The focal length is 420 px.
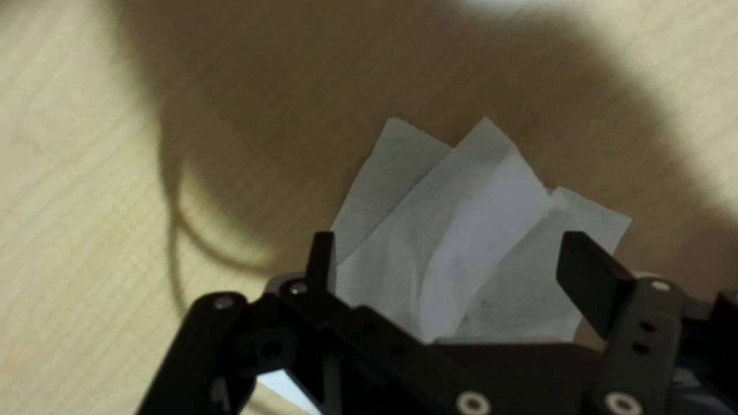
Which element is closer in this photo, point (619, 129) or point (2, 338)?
point (619, 129)

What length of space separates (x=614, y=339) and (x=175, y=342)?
0.310 ft

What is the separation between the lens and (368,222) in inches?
7.91

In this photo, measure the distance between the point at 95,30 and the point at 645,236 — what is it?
27.0 cm

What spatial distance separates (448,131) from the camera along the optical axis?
0.189 meters

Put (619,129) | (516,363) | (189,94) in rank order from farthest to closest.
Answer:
1. (189,94)
2. (619,129)
3. (516,363)

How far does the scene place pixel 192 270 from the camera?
21.8 cm

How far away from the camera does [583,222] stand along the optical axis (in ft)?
0.616

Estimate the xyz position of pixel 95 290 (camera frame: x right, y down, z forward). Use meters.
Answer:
(-0.147, 0.044, 0.227)

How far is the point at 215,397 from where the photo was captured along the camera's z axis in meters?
0.080

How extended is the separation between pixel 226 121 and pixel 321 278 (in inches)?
4.39

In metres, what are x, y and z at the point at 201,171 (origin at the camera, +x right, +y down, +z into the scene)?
(-0.083, -0.018, 0.207)

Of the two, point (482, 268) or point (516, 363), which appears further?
point (482, 268)

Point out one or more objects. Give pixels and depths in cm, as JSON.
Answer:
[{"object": "napkin", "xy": [462, 247], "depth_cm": 19.4}]

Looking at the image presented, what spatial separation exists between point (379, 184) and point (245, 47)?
8.7 centimetres

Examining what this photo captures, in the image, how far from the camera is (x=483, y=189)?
0.189 meters

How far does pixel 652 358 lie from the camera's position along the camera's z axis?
0.083m

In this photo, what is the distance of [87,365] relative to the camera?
23.7 centimetres
